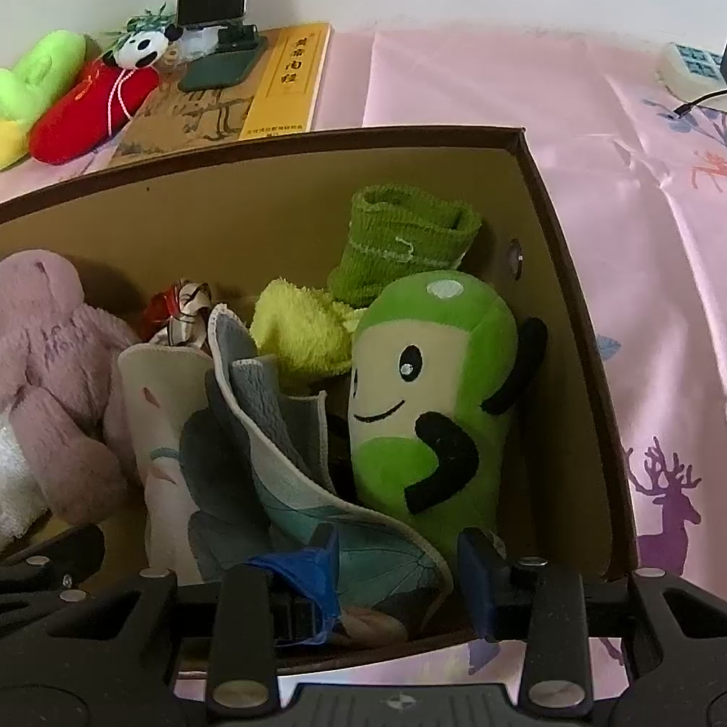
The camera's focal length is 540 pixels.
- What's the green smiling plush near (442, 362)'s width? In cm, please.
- 6.7 cm
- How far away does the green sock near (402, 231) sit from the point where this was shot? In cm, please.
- 24.8 cm
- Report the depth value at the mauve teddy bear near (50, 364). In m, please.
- 0.229 m
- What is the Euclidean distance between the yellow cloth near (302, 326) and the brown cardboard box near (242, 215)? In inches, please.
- 2.9 in
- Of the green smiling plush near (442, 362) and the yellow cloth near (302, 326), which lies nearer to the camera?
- the green smiling plush
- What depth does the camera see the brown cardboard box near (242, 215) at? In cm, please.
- 26.5 cm
